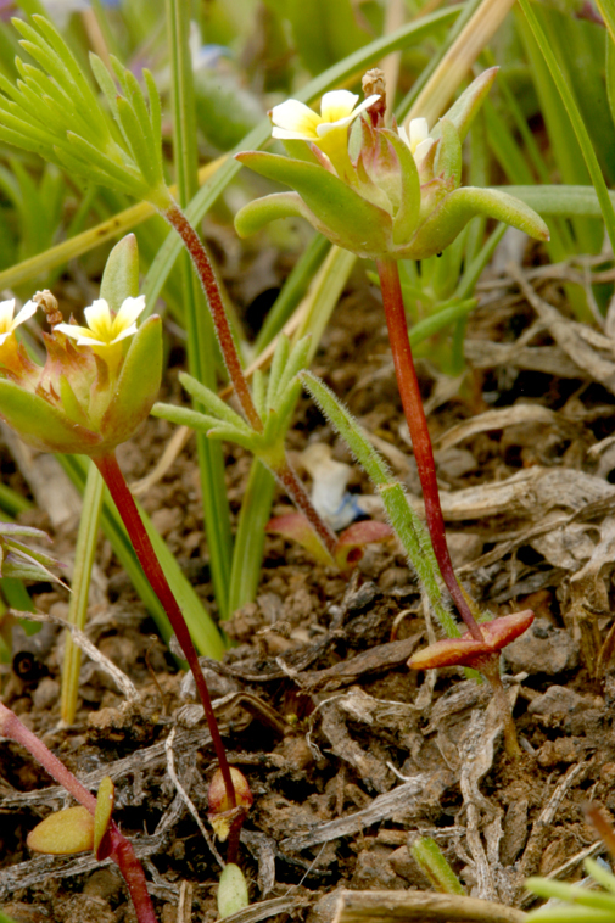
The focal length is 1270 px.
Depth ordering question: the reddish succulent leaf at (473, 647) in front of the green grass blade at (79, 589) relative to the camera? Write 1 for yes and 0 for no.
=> 1
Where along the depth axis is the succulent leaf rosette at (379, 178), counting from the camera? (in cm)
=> 7
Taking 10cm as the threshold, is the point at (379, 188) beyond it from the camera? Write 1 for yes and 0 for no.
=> 0
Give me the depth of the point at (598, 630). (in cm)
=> 7
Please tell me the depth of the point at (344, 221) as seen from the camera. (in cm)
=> 7
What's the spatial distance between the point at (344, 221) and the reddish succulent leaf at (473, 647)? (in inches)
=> 1
